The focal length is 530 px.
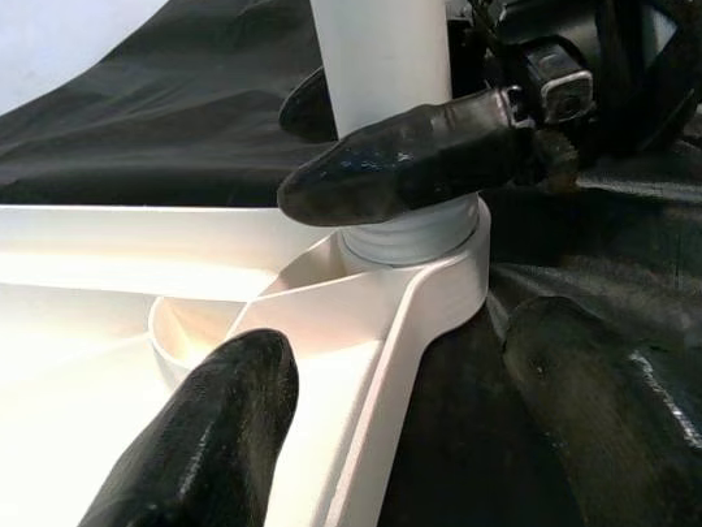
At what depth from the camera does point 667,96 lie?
0.139 m

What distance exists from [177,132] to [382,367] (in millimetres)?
295

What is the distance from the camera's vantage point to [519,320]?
0.328 ft

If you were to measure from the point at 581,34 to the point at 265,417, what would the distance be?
0.128m

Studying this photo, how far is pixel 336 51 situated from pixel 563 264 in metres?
0.122

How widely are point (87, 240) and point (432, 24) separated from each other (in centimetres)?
19.4

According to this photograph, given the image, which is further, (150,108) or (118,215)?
(150,108)

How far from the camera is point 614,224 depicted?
0.718 ft

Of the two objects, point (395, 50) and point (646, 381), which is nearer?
point (646, 381)

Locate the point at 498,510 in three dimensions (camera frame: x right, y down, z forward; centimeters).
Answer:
(4.0, 6.8, 14.1)

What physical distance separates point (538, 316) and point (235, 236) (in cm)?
16.0

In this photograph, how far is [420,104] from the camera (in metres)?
0.157

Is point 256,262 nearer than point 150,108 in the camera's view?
Yes

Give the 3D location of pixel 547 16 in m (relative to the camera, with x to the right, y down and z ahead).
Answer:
(0.053, -0.066, 0.141)

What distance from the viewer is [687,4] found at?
0.424 ft

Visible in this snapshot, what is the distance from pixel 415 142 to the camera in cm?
15.0

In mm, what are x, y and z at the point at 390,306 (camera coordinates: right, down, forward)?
(13, 15, 179)

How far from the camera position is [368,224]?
174 mm

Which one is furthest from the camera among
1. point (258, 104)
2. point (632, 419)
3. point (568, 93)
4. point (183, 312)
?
point (258, 104)

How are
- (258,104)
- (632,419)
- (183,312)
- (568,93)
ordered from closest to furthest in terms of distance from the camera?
(632,419)
(568,93)
(183,312)
(258,104)

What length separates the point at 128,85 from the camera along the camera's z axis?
0.486 meters

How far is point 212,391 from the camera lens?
0.239 feet

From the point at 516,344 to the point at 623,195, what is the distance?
0.533ft
